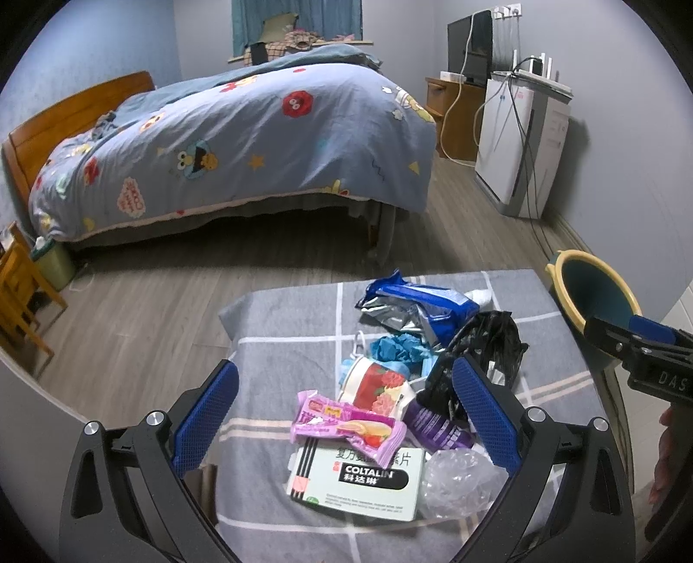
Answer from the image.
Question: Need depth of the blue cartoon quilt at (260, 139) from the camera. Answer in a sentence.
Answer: From where the picture was taken, the blue cartoon quilt at (260, 139) is about 586 millimetres away.

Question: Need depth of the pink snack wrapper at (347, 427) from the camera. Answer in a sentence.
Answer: From where the picture was taken, the pink snack wrapper at (347, 427) is about 225 millimetres away.

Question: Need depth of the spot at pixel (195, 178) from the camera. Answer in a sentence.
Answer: From where the picture was taken, the spot at pixel (195, 178) is about 647 millimetres away.

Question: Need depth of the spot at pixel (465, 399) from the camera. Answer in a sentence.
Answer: From where the picture was taken, the spot at pixel (465, 399) is about 95 millimetres away.

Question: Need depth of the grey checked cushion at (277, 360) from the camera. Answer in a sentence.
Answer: From where the picture was taken, the grey checked cushion at (277, 360) is about 332 millimetres away.

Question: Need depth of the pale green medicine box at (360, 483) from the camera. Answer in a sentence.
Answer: From where the picture was taken, the pale green medicine box at (360, 483) is about 197 millimetres away.

